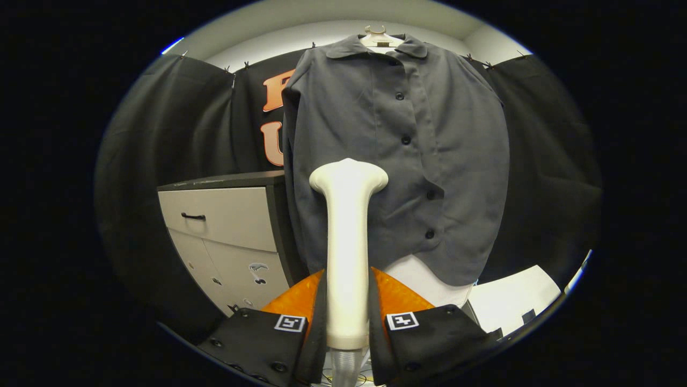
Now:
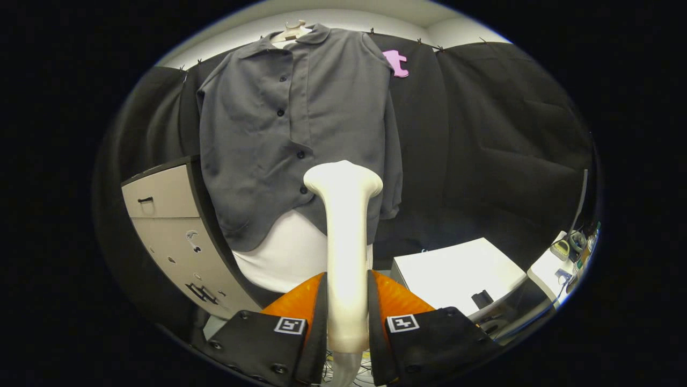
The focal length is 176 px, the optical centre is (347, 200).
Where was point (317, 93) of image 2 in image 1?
[442, 122]
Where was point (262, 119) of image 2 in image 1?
[382, 144]
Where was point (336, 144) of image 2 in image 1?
[465, 184]
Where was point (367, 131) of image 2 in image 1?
[493, 172]
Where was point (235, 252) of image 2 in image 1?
hidden
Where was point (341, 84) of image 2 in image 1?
[463, 115]
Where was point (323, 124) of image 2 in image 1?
[453, 160]
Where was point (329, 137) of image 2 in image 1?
[459, 176]
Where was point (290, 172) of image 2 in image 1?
[416, 214]
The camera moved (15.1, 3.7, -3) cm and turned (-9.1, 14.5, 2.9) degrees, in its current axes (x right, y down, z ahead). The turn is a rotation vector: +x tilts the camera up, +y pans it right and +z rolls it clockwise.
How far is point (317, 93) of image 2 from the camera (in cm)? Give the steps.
Same point in image 1: (442, 122)
Lens distortion: too large to triangulate
Estimated depth: about 27.7 cm
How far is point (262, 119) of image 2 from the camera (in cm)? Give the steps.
Same point in image 1: (382, 144)
Lens distortion: too large to triangulate
Estimated depth: about 27.8 cm
